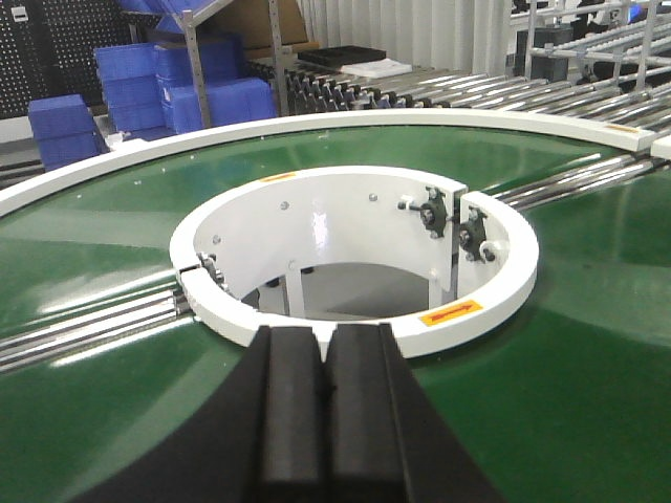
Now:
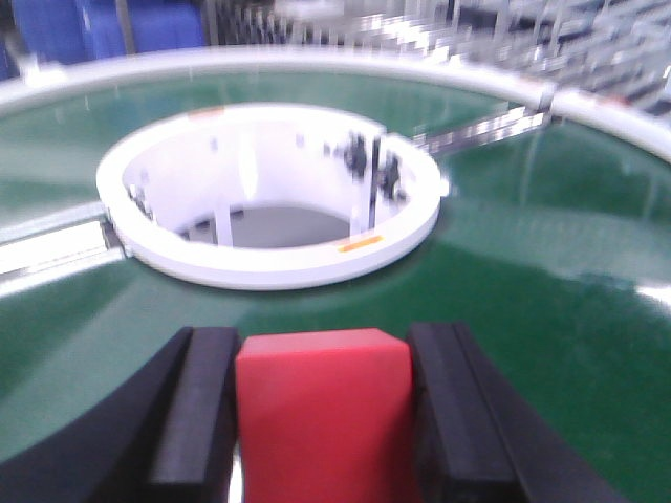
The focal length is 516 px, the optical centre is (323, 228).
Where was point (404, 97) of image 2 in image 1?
[481, 151]
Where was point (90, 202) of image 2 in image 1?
[163, 270]
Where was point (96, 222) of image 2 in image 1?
[169, 290]
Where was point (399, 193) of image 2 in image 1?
[487, 249]
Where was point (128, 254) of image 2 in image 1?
[197, 319]
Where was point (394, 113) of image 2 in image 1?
[472, 167]
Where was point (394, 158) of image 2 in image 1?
[479, 216]
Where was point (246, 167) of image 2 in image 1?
[318, 228]
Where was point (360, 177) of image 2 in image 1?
[439, 235]
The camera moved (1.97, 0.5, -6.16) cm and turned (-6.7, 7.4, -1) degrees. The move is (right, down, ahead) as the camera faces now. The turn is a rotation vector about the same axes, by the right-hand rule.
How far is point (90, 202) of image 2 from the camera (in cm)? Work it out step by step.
Match in image 1: (163, 270)
Lens distortion: small
Without the rotation = (163, 270) rotated by (6.7, -7.4, 1) degrees = (87, 207)
Parallax in y = 207 - 202 = 5 px, too small to triangulate
Depth by eye ≈ 92.3 cm
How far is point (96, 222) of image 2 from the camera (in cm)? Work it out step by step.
Match in image 1: (169, 290)
Lens distortion: small
Without the rotation = (169, 290) rotated by (6.7, -7.4, 1) degrees = (94, 227)
Parallax in y = 227 - 222 = 5 px, too small to triangulate
Depth by eye ≈ 86.0 cm
